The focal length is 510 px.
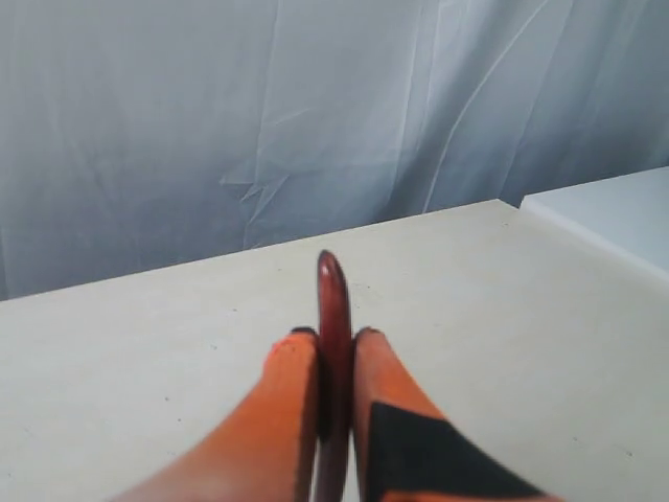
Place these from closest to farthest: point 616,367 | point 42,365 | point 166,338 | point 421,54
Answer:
point 42,365 < point 166,338 < point 616,367 < point 421,54

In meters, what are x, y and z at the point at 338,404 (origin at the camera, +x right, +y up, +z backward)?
(0.001, -0.037, -0.108)

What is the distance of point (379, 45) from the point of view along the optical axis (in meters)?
0.583

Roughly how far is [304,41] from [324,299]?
460 mm

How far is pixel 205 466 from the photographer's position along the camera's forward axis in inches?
2.57

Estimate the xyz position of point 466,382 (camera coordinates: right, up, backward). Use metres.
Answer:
(0.097, -0.112, -0.376)

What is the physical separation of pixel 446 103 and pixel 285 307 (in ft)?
1.379

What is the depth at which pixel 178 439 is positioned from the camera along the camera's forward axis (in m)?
0.282

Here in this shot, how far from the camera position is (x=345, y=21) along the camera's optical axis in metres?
0.540

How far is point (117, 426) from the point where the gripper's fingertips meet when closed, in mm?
214

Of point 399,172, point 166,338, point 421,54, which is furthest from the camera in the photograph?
point 399,172

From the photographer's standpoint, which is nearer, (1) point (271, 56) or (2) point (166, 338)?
(2) point (166, 338)

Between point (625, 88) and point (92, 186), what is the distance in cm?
93.5

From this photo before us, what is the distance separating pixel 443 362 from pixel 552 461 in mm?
95

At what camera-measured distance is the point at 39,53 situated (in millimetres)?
392

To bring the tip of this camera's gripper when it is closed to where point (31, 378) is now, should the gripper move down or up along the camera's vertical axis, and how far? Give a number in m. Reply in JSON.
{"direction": "down", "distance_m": 0.053}

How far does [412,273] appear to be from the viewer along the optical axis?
49.9 cm

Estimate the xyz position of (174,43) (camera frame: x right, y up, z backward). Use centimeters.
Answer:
(-13.7, 15.9, -44.7)

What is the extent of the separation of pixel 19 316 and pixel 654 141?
128.7 centimetres

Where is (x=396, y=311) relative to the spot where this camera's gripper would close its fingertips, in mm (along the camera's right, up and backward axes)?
(52, -39, -316)

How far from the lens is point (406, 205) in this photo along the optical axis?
761 mm

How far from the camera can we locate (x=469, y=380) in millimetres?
379

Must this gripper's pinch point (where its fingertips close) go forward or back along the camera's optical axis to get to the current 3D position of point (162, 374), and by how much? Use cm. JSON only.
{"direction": "forward", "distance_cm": 20.0}

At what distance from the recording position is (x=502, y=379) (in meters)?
0.388

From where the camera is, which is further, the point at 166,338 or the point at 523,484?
the point at 166,338

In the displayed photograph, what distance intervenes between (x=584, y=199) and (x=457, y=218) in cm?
24.3

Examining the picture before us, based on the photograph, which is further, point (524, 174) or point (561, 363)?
point (524, 174)
